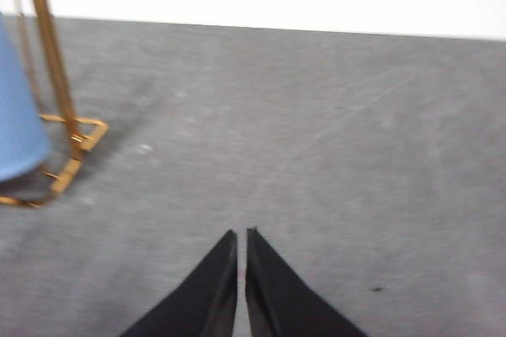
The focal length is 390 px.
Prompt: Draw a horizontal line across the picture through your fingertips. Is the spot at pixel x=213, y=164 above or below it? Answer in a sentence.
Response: The spot at pixel x=213, y=164 appears above the fingertips in the picture.

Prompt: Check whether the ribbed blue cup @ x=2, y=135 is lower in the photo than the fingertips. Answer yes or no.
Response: No.

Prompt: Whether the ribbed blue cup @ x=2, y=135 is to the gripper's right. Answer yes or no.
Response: No.

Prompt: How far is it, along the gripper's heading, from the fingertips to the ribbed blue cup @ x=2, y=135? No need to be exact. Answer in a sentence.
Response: The forward distance from the fingertips along the approach axis to the ribbed blue cup @ x=2, y=135 is 0.14 m.

